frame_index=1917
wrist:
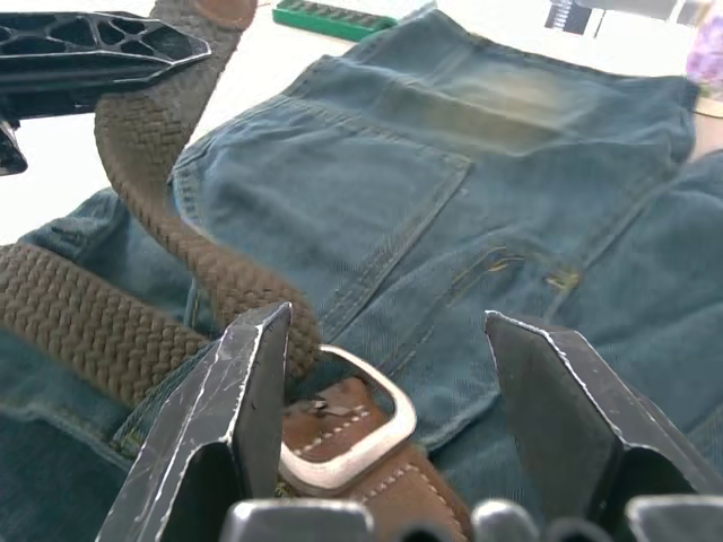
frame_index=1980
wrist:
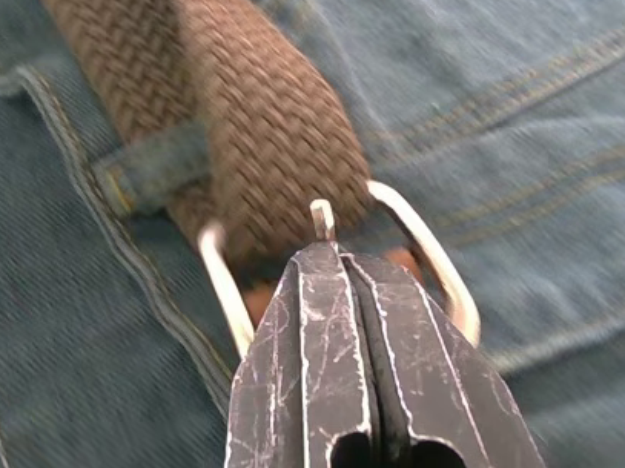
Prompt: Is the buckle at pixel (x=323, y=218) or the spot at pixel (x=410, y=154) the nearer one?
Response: The buckle at pixel (x=323, y=218).

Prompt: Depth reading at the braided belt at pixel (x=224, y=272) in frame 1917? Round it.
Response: 6 inches.

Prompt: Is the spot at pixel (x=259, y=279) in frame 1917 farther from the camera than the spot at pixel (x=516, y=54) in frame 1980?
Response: Nope.

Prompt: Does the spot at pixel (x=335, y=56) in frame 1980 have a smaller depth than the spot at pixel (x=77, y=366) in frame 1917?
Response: Nope.

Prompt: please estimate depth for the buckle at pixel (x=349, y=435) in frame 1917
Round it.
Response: 5 inches.

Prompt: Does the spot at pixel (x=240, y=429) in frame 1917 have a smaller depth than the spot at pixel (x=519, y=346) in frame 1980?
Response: Yep.

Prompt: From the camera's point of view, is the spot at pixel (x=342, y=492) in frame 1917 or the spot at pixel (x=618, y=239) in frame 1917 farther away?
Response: The spot at pixel (x=618, y=239) in frame 1917.

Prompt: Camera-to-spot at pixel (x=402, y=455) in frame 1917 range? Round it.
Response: 5 inches.

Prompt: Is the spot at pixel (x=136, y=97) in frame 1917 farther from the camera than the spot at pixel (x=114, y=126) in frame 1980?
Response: Yep.

